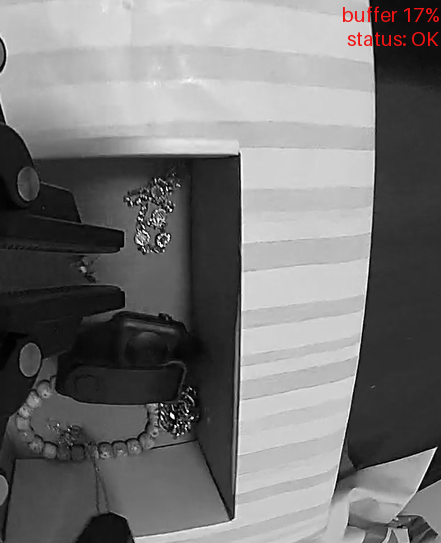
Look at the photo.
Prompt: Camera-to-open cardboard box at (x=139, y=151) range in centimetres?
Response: I'd estimate 13.0cm.

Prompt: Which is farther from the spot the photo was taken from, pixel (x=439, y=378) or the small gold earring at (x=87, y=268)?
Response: I'd go with pixel (x=439, y=378).

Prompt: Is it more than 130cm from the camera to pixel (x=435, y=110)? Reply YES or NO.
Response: NO

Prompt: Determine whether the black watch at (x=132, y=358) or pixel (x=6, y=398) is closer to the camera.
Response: It looks like pixel (x=6, y=398) is nearer.

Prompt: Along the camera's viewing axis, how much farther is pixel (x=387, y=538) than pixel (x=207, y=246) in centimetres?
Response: Approximately 47.7cm.

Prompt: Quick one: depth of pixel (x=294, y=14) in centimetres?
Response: About 19.8cm from the camera.

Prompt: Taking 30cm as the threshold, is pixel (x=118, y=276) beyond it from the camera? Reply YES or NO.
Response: NO

